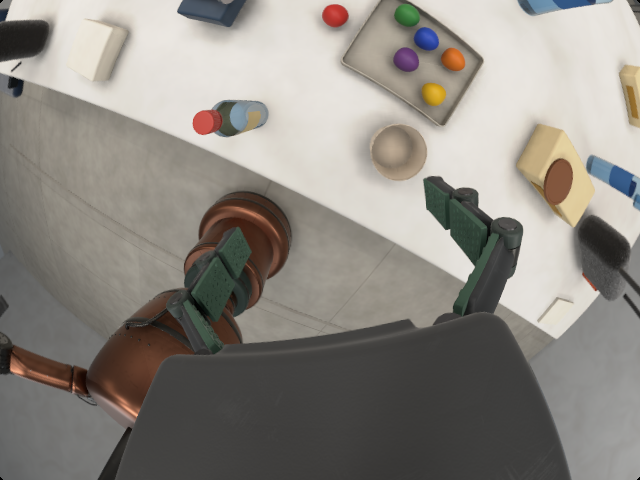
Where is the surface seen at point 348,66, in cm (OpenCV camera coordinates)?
(4.7, -28.6, 32.2)

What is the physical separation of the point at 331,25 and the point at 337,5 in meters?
0.04

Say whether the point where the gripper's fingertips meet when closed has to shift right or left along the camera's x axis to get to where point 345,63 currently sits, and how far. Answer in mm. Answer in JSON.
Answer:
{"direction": "right", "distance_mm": 34}

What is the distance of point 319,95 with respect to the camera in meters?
0.37

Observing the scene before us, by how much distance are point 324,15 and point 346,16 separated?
3.5cm

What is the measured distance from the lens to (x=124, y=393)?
30.7cm

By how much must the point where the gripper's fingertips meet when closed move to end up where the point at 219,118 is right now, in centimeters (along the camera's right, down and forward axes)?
(-12.0, -11.9, 5.8)

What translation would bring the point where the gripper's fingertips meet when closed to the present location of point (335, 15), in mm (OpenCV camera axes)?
(16, -335, 88)

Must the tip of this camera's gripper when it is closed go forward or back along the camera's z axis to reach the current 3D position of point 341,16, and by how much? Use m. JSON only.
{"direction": "forward", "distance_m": 0.091}

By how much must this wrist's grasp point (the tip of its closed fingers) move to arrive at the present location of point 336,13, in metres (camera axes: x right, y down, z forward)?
(0.018, -0.337, 0.086)

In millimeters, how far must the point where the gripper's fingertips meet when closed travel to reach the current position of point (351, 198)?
311

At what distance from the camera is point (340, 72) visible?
344 mm

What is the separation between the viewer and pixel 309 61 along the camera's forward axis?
0.34 meters

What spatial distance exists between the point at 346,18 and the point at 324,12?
37 mm

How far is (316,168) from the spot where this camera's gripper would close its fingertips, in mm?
296

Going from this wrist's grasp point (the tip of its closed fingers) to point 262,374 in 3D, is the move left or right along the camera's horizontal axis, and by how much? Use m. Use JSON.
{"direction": "left", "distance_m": 0.020}

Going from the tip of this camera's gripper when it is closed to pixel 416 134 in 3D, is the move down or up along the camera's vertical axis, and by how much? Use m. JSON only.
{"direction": "up", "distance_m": 0.162}

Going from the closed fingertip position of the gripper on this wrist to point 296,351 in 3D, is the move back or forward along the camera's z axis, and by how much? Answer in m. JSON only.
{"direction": "back", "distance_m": 0.120}

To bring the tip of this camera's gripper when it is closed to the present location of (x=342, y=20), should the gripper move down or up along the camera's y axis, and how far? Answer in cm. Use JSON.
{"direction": "up", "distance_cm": 33.3}

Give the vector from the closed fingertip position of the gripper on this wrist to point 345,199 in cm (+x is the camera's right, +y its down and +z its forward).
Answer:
(4.3, -6.4, 30.1)
